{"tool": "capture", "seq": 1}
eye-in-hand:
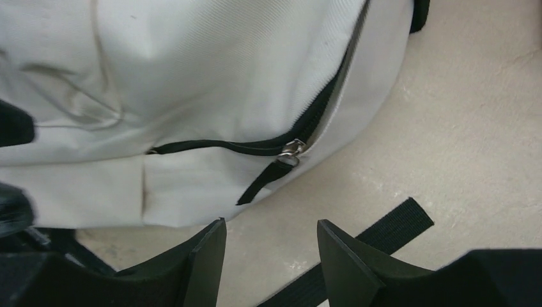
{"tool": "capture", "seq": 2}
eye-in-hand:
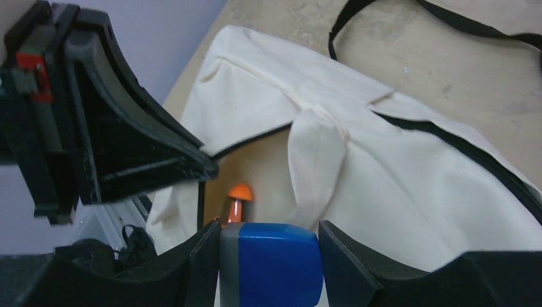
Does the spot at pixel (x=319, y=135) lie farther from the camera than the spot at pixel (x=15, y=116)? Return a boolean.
true
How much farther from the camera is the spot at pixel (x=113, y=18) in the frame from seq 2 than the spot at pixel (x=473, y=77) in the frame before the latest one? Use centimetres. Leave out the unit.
29.0
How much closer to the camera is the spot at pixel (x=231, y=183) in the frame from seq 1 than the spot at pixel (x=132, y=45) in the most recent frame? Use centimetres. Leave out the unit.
34.5
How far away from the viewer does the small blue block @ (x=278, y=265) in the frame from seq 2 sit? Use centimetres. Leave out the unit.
13.5
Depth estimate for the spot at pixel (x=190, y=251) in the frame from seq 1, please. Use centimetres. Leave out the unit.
9.3
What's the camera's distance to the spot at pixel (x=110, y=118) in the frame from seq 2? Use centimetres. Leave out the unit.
15.2
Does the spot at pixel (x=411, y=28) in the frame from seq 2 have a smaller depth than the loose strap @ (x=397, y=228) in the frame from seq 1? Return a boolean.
false
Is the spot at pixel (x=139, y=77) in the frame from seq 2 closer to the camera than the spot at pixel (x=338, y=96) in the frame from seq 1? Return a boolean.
false
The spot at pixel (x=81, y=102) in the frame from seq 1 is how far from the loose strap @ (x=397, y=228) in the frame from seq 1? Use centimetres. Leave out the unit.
22.8
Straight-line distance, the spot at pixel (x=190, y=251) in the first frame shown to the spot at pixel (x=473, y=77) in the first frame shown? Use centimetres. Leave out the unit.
22.2
